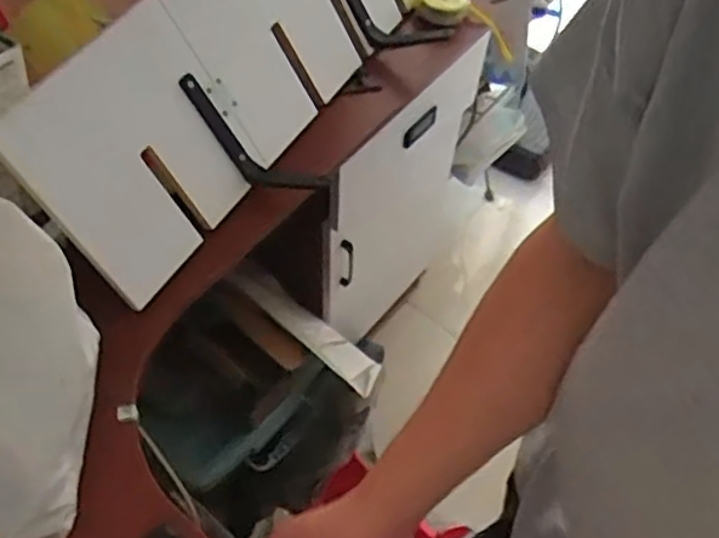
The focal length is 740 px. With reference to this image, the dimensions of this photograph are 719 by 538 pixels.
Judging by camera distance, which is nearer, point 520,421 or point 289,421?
point 520,421

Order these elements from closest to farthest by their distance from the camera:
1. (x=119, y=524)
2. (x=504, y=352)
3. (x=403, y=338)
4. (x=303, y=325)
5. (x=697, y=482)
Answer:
1. (x=697, y=482)
2. (x=504, y=352)
3. (x=119, y=524)
4. (x=303, y=325)
5. (x=403, y=338)

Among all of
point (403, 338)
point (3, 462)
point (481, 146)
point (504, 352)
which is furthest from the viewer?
point (403, 338)

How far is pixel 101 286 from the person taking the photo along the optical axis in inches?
29.31

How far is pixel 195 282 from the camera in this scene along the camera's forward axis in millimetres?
809

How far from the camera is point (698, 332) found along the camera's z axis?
33.5 centimetres

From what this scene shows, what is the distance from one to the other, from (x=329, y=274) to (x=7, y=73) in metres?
0.631

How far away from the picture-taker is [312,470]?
1304 millimetres

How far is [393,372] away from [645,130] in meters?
1.384

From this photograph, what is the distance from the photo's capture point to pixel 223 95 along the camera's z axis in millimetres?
823

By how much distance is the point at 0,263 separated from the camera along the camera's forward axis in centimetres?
57.2

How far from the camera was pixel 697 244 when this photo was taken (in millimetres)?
319

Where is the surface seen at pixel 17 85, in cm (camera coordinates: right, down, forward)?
(-31.6, -17.0, 65.5)

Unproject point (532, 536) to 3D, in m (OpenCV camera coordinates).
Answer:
(0.143, 0.223, 0.632)

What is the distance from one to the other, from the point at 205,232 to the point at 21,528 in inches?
14.10

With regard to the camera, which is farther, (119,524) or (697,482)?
(119,524)

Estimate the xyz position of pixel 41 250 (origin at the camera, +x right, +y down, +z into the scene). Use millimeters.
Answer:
(-265, -16, 596)

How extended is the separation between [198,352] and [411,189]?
1.442 ft

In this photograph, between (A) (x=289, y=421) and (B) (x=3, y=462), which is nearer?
(B) (x=3, y=462)

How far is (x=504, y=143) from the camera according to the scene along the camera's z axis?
147.3cm

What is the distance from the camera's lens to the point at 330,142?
0.904 metres

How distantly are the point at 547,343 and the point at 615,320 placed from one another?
129 millimetres

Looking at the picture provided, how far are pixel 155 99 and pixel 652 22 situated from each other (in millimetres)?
566
